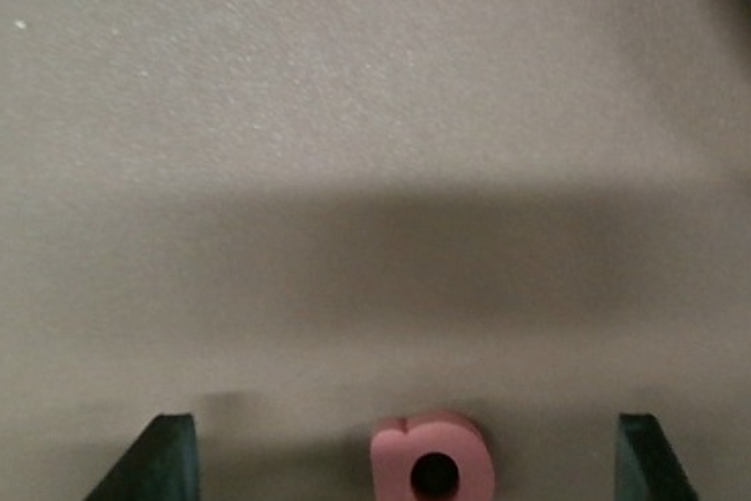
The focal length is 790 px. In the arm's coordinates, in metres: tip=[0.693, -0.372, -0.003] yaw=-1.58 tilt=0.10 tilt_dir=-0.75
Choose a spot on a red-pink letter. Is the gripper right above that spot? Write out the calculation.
Red-pink letter: at (428, 489)
Going straight down, the gripper lands at: (406, 437)
Error right in the picture ≈ 0.004 m
Error up in the picture ≈ -0.012 m
Picture right, in the arm's axes = (cos(yaw), sin(yaw)) = (cos(-1.58), sin(-1.58)) = (-0.009, -1.000)
Picture up, in the arm's axes = (-sin(yaw), cos(yaw)) = (1.000, -0.009)
Move = error right * picture right + error up * picture up = 0.004 * (-0.009, -1.000) + (-0.012) * (1.000, -0.009) = (-0.012, -0.004) m
Goal = tip + move = (0.693, -0.372) + (-0.012, -0.004) = (0.681, -0.376) m
Length of the move = sqrt((-0.012)^2 + (-0.004)^2) = 0.013 m
Lined up (within 0.02 m)? 0.013 < 0.02, so yes
